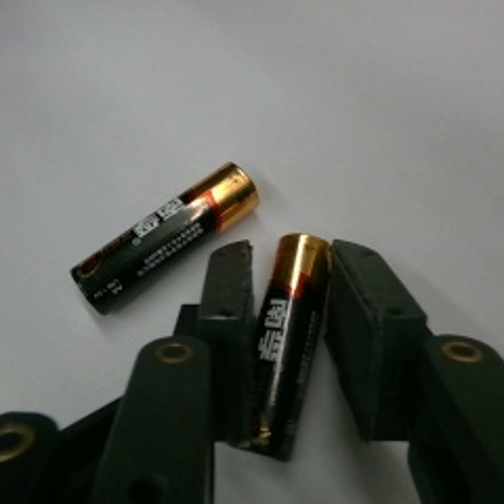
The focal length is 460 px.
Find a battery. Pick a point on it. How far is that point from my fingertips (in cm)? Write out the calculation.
Where the fingertips would meet: pixel (289, 278), depth ≈ 11.2 cm
Battery: pixel (213, 204), depth ≈ 11.6 cm
Forward = object depth − fingertip depth = 11.6 − 11.2 = 0.4 cm
Right of the fingertips ≈ -1.9 cm
Down from the fingertips ≈ -1.8 cm
Distance = √(forward² + right² + down²) = √(0.4² + (-1.9)² + (-1.8)²) = 2.6 cm
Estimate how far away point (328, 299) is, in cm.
9.3
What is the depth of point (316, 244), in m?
0.09
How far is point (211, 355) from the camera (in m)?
0.07
